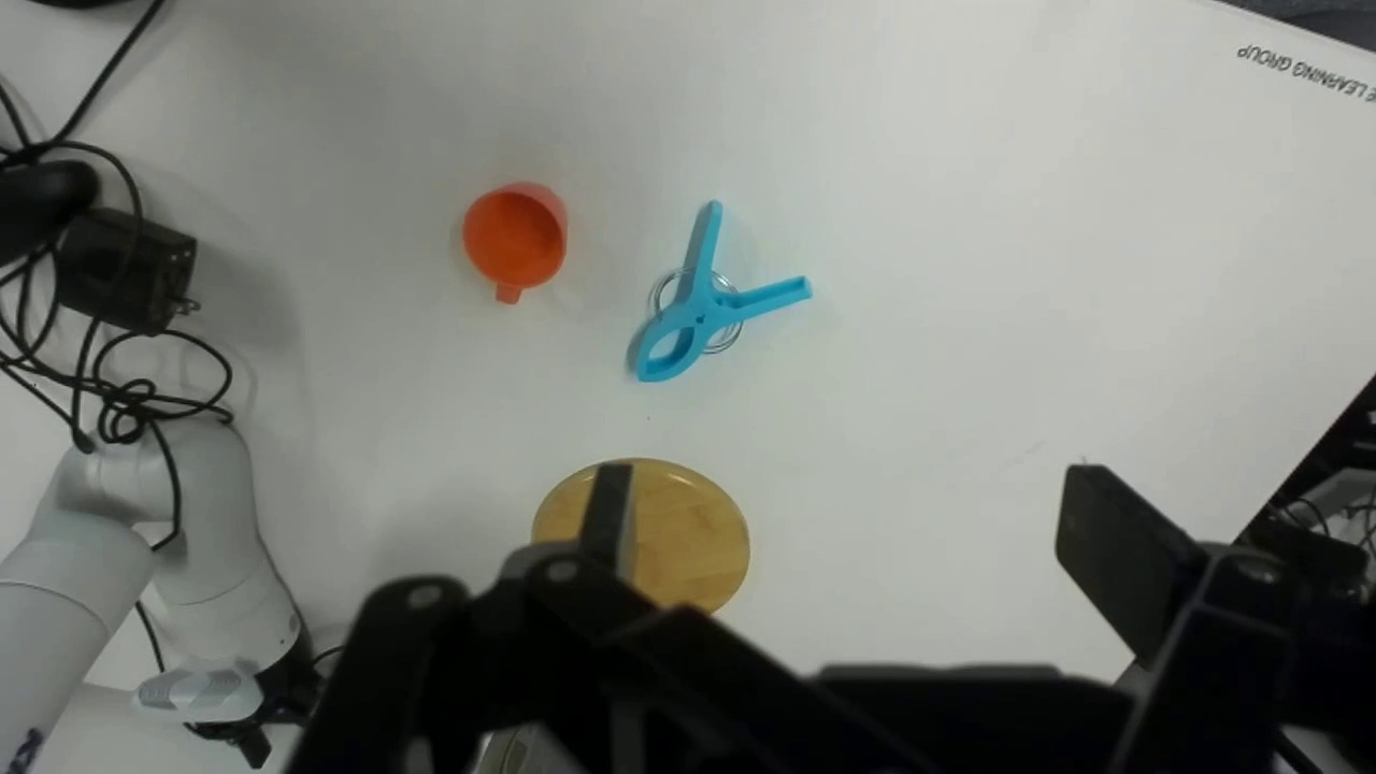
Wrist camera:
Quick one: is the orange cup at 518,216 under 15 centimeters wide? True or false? True.
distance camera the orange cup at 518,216 43.9 centimeters.
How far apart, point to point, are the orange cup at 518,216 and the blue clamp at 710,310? 12.4 centimeters.
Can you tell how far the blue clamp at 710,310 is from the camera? 47.9 centimeters.
